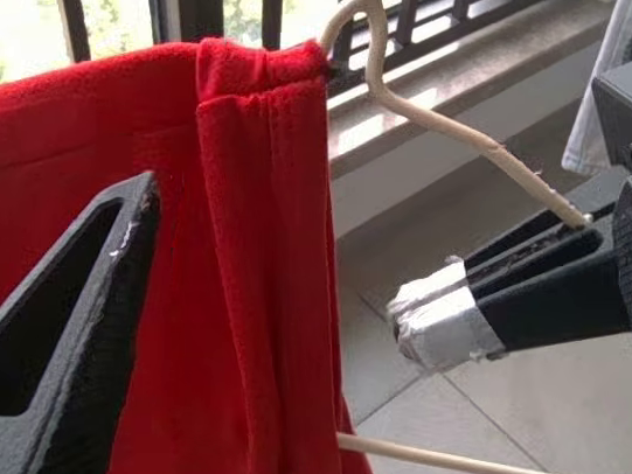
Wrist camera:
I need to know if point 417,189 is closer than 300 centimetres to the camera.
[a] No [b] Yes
b
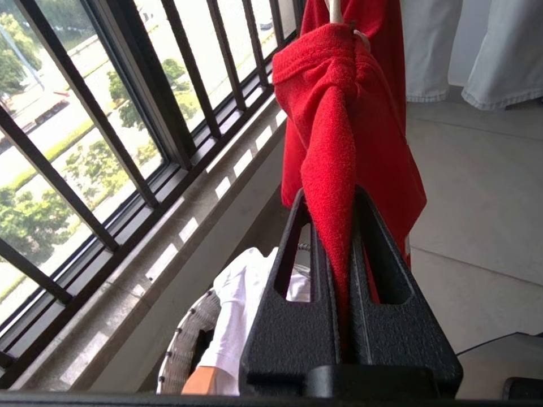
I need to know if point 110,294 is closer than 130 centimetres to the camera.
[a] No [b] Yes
b
